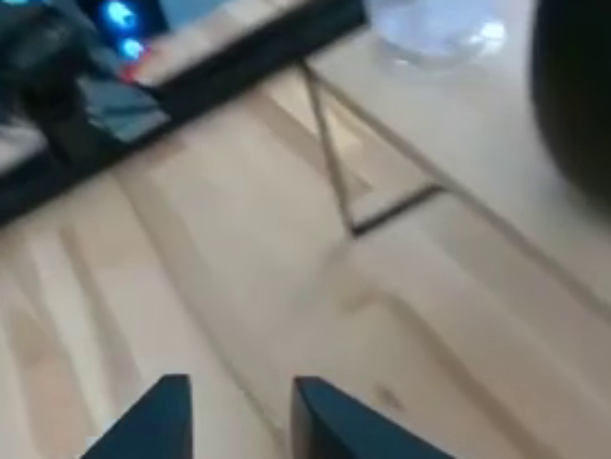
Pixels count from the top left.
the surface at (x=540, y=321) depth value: 18.1 inches.
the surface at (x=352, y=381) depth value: 18.1 inches.
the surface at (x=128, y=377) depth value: 19.8 inches.
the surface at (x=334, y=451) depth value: 3.4 inches.
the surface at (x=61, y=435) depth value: 18.9 inches.
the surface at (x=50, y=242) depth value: 25.0 inches.
